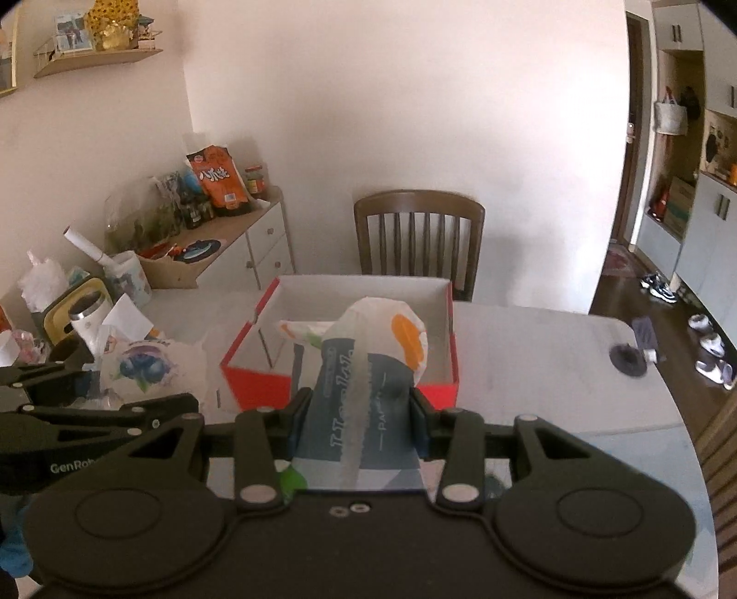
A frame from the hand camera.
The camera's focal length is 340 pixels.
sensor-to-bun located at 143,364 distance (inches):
7.0
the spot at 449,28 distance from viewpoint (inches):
30.3
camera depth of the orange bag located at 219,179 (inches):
39.3
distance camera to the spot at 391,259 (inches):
50.4
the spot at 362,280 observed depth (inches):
20.6
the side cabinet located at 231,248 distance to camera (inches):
36.0
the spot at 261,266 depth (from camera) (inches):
43.6
